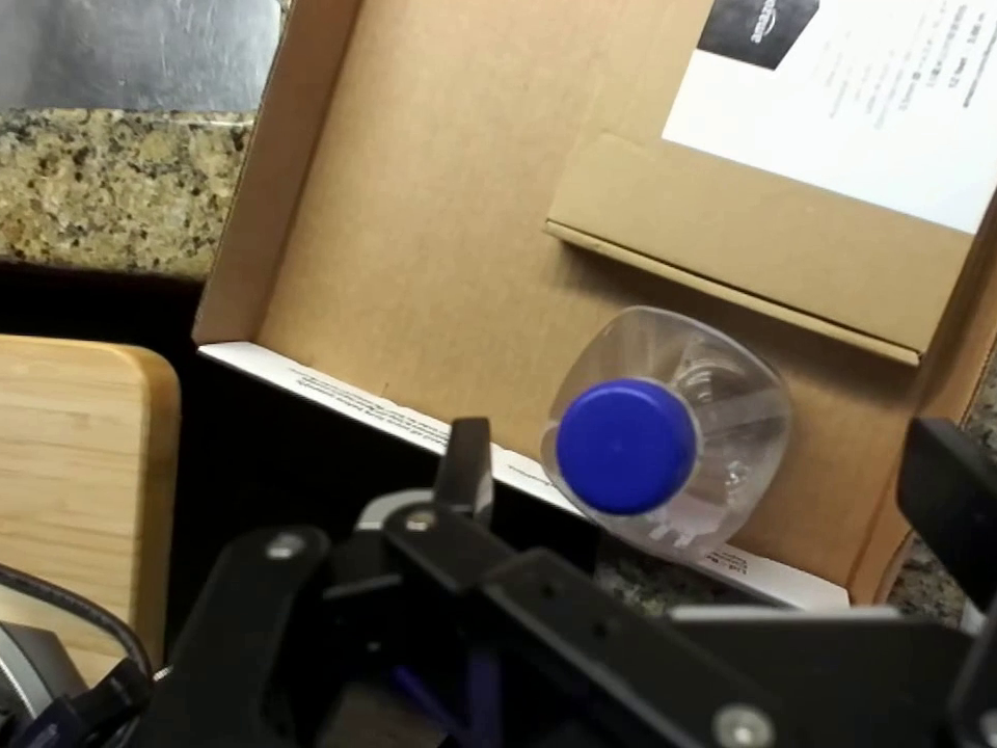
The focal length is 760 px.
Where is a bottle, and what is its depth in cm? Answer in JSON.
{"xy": [668, 427], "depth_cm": 16.3}
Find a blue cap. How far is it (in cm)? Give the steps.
Pixel: (626, 448)
Endpoints: (556, 447), (695, 447)
Apparent size = 695 − 556 = 139 px
True size ≈ 3.0 cm
Distance from the camera = focal length × true size ÷ apparent size = 760 × 3.0 ÷ 139 = 16.4 cm
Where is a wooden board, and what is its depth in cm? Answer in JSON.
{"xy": [31, 417], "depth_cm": 30.9}
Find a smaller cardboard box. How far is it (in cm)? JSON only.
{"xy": [802, 128], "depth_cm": 30.1}
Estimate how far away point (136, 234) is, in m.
0.427
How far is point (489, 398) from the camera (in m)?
0.366
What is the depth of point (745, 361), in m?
0.213
